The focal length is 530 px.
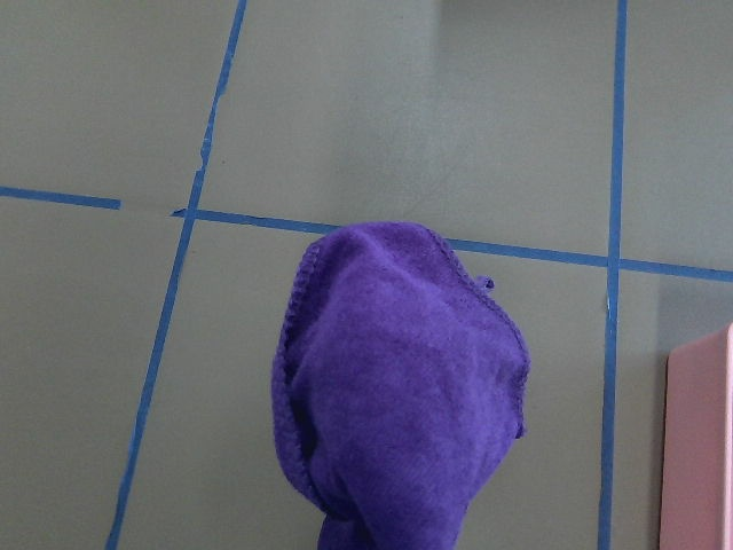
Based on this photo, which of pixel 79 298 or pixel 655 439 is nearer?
pixel 655 439

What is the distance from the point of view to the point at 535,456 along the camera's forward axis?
0.455 meters

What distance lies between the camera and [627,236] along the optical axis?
499 millimetres

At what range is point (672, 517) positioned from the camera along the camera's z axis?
0.417 m

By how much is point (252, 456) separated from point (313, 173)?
0.272 m

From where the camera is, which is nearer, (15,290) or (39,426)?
(39,426)

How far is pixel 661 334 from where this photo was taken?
0.476 m

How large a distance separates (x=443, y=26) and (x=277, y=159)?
8.99 inches

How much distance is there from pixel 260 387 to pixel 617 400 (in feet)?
1.038

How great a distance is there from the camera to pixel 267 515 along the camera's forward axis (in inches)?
17.82

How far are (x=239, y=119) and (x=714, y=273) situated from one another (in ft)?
1.579

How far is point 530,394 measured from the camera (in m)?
0.468

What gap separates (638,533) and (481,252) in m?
0.270

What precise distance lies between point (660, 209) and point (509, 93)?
0.185 metres

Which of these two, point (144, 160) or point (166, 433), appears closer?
point (166, 433)

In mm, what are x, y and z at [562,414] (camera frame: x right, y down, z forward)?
(170, 123, 462)

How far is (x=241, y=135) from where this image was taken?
54.1 cm

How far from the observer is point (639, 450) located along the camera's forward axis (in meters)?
0.452

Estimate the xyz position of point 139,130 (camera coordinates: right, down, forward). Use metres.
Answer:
(-0.237, -0.148, 0.548)

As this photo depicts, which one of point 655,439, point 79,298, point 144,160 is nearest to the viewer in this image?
point 655,439

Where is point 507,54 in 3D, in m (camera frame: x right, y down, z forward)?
(0.146, -0.228, 0.551)

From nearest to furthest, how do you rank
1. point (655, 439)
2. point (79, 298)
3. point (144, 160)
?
point (655, 439) < point (79, 298) < point (144, 160)

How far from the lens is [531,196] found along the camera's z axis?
0.512 m
